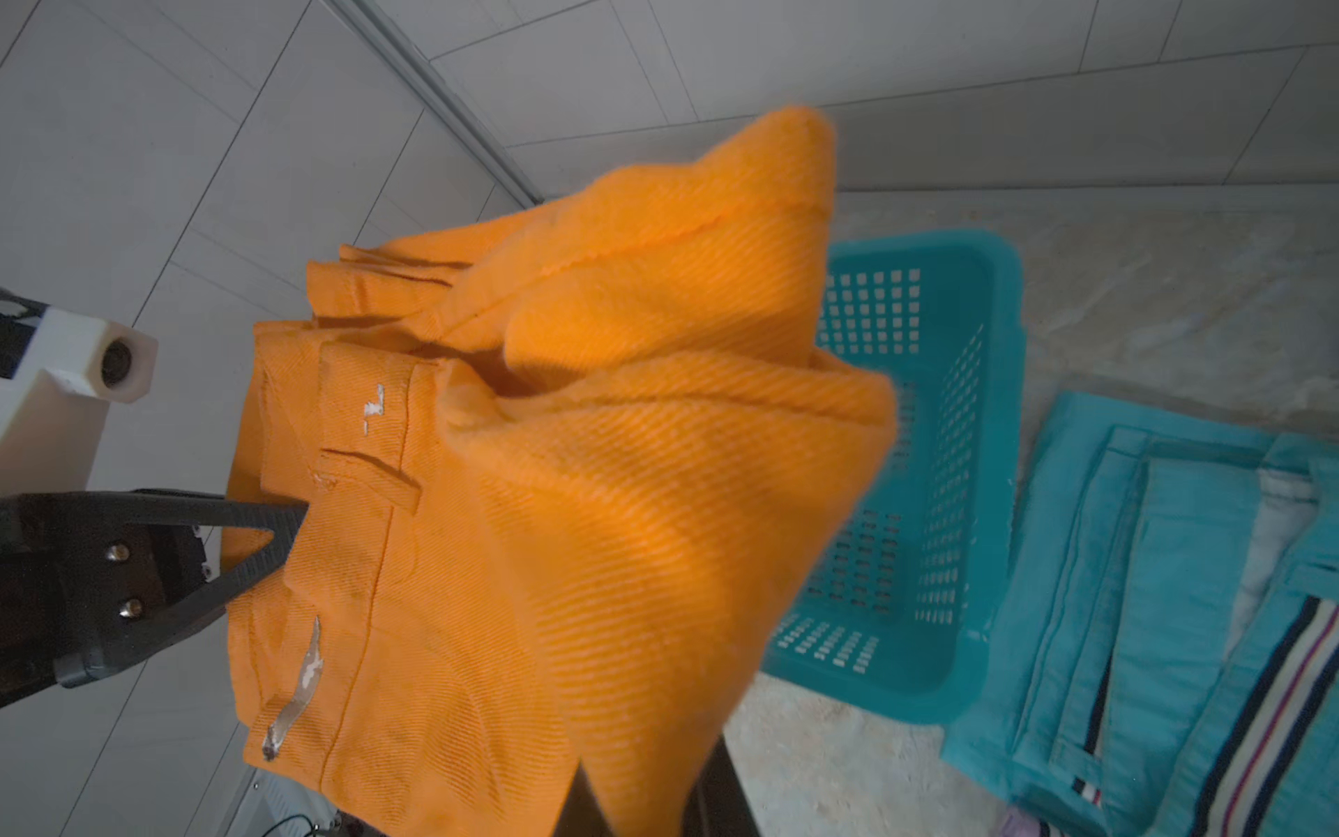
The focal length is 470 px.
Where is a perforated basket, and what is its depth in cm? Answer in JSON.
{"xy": [881, 637], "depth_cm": 31.0}
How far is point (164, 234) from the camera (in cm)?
48.3
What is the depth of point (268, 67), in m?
0.511
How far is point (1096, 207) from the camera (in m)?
0.342
